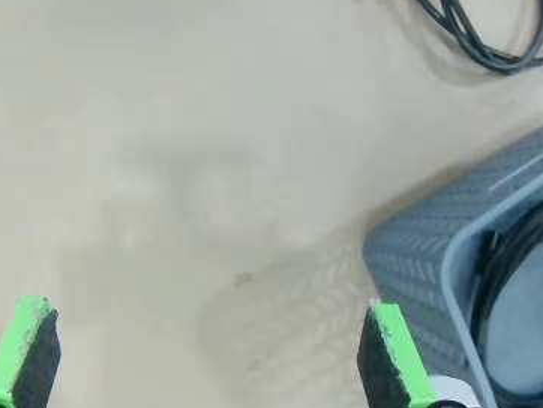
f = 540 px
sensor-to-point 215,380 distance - 34.8 centimetres
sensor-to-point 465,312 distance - 38.0 centimetres
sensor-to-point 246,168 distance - 34.9 centimetres
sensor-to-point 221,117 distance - 34.5 centimetres
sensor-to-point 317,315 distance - 36.2 centimetres
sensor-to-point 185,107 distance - 34.0 centimetres
